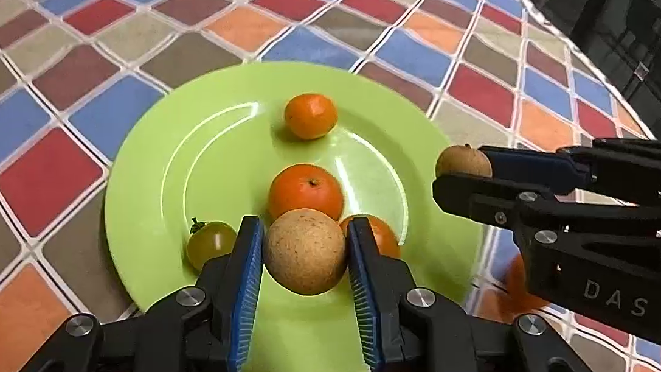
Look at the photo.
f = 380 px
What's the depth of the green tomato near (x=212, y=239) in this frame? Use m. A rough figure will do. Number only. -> 0.17
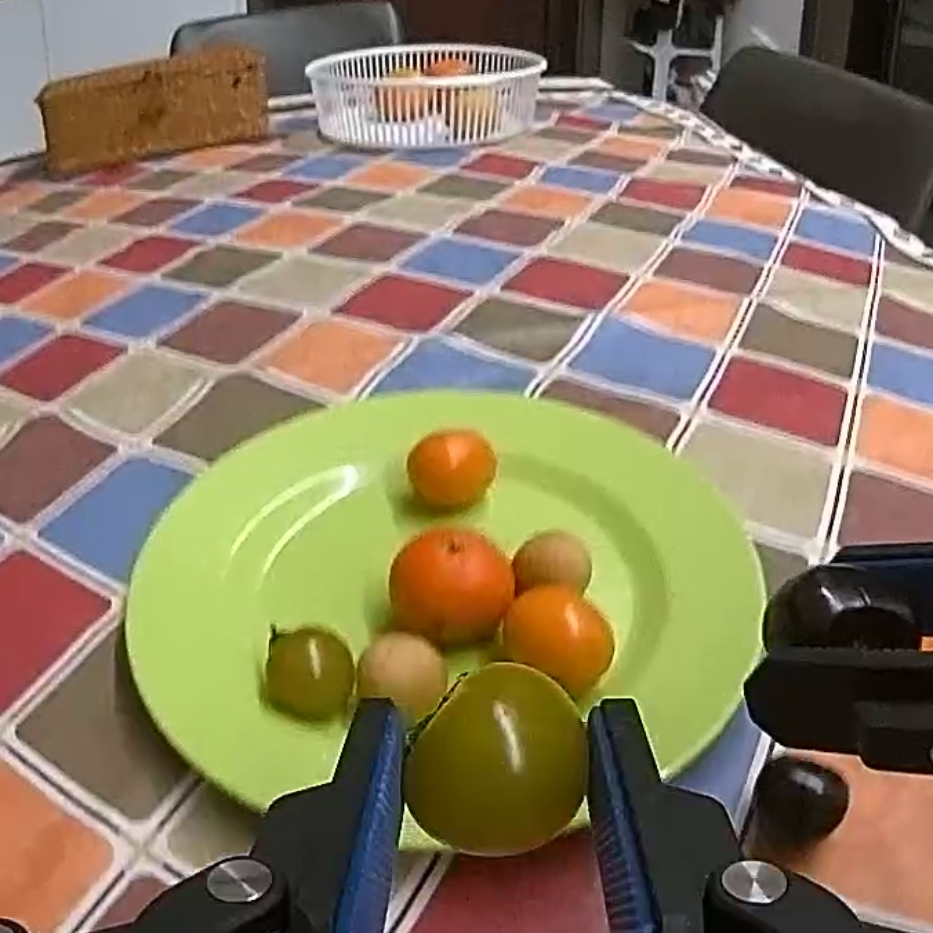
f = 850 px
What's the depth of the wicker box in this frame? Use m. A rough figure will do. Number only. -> 0.80
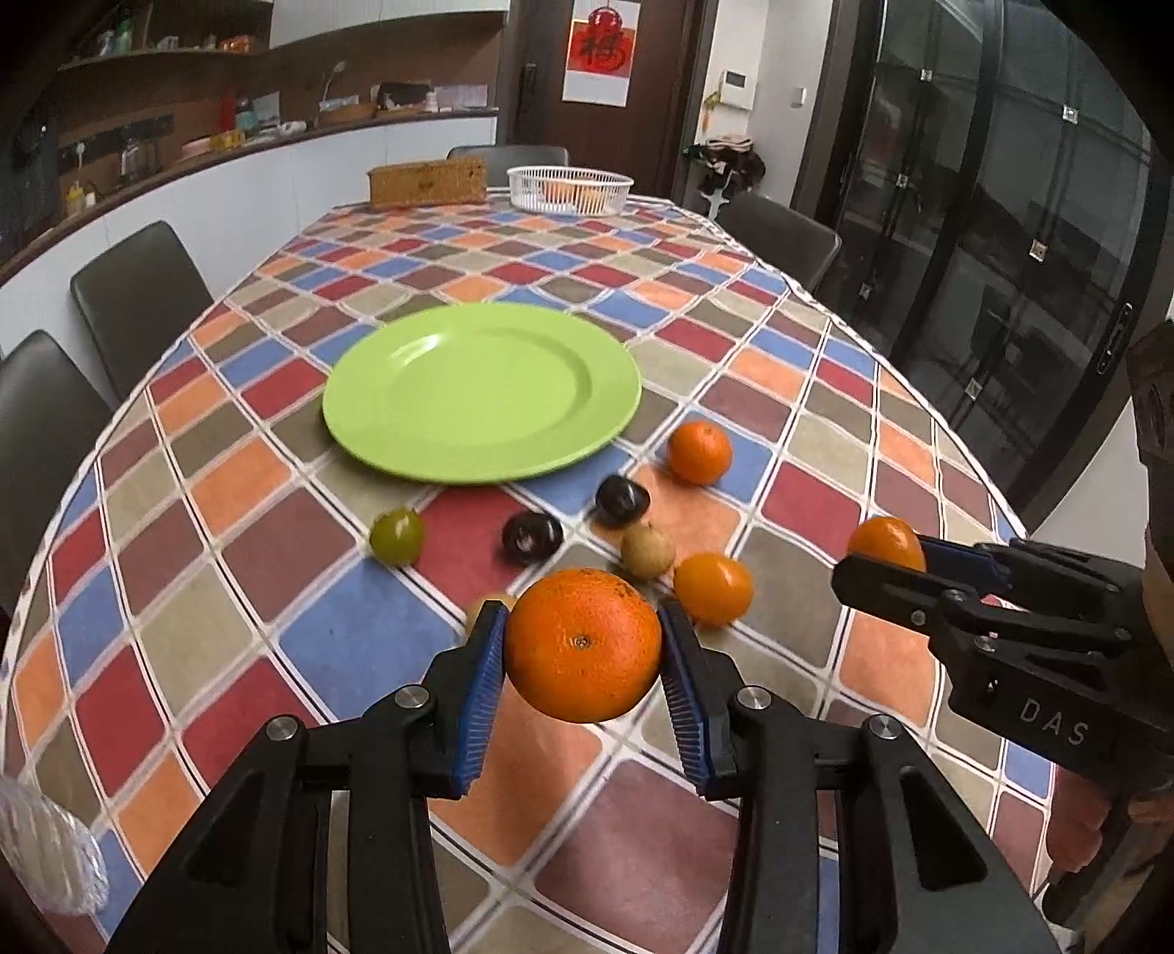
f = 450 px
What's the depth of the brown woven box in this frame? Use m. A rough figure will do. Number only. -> 0.73
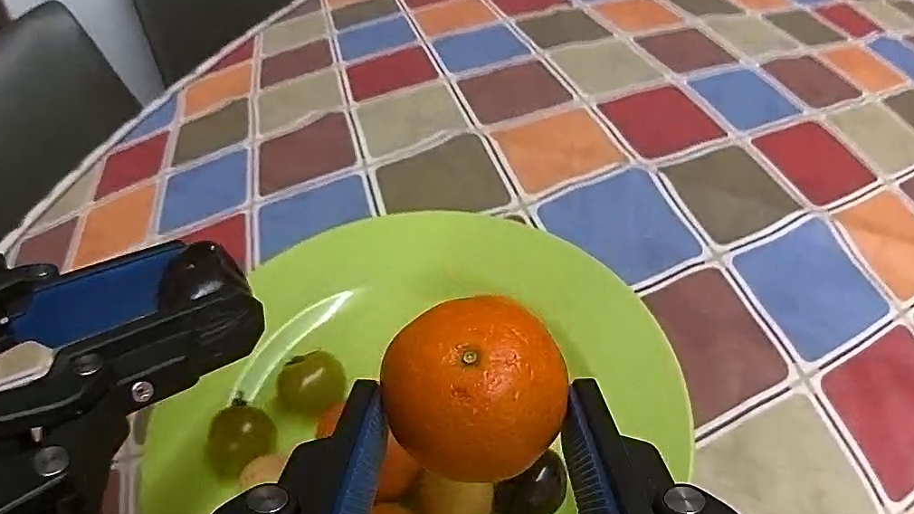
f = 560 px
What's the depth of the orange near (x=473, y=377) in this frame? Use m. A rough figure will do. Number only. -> 0.10
